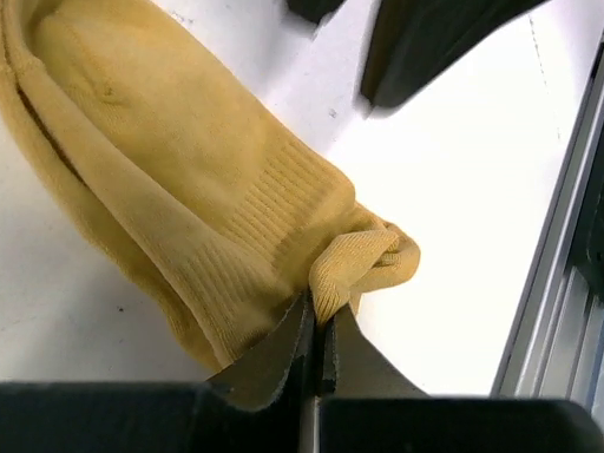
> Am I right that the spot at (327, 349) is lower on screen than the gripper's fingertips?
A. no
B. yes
B. yes
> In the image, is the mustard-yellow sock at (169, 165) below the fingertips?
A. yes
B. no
B. no
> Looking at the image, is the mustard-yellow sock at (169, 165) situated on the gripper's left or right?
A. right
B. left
B. left
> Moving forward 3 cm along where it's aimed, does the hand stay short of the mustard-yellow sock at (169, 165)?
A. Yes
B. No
B. No
